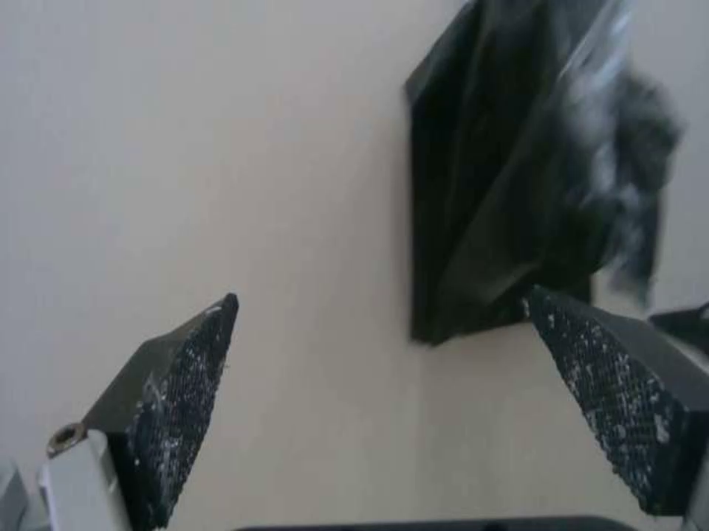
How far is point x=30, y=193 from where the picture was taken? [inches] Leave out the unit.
13.3
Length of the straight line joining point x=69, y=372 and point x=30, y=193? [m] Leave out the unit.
0.149
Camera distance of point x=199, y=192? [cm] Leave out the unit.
35.7
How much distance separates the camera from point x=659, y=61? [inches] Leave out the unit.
14.5
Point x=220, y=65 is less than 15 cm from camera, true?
No
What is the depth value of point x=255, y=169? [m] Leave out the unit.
0.357
